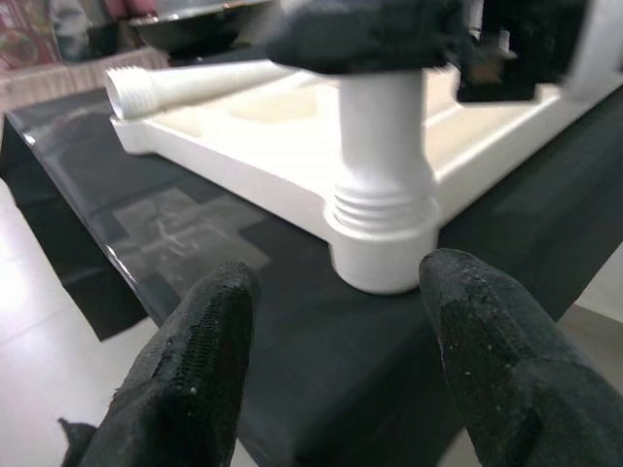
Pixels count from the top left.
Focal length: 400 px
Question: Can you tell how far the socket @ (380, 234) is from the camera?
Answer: Roughly 167mm.

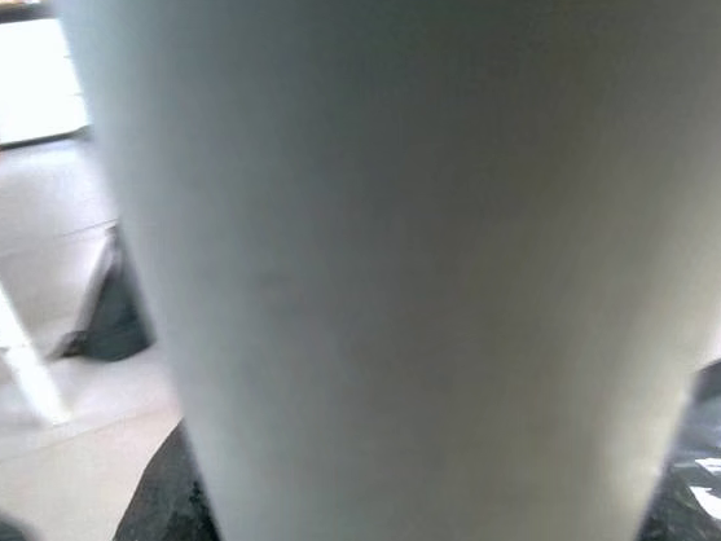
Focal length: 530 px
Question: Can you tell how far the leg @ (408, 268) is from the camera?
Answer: Roughly 46mm.

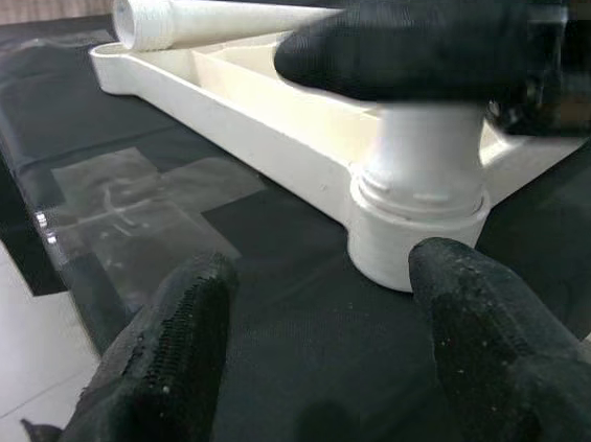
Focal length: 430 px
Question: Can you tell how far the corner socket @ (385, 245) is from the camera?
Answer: Roughly 162mm.

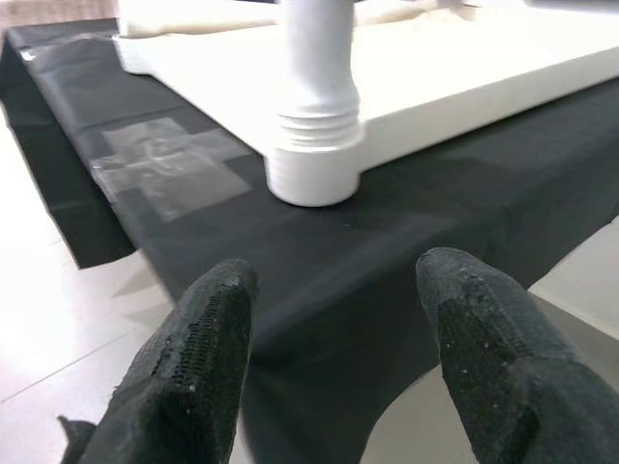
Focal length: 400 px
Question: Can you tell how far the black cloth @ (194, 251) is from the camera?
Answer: Roughly 181mm.

